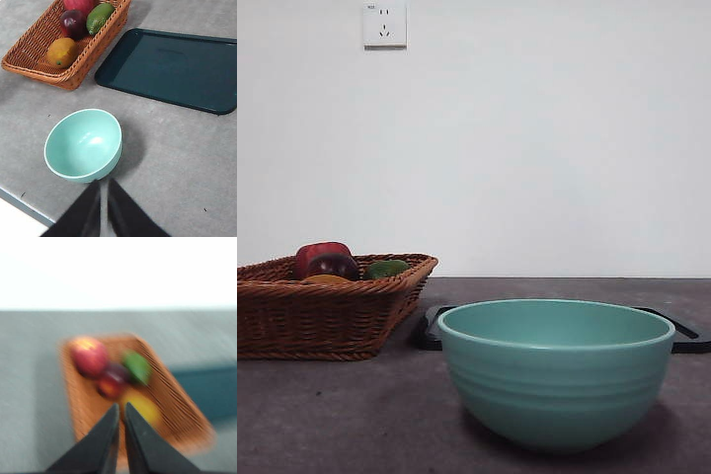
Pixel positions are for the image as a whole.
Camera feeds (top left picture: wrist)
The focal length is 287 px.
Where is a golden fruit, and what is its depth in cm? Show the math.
Location: (60, 52)
Edge pixels: (52, 66), (71, 39)
Span in pixels = √((71 − 52)² + (66 − 39)²) = 33 px
Physical span ≈ 6.7 cm
Depth = focal length × physical span ÷ span in pixels = 287 × 6.7 ÷ 33 = 58.3 cm
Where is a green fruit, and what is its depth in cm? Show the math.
Location: (99, 18)
Edge pixels: (88, 30), (108, 3)
Span in pixels = √((108 − 88)² + (30 − 3)²) = 34 px
Physical span ≈ 7.3 cm
Depth = focal length × physical span ÷ span in pixels = 287 × 7.3 ÷ 34 = 61.6 cm
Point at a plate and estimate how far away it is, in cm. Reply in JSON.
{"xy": [180, 70], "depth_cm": 51.0}
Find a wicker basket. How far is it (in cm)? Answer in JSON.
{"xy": [30, 57], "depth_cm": 63.4}
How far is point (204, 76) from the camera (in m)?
0.485
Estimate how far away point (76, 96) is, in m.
0.558
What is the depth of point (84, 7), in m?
0.641
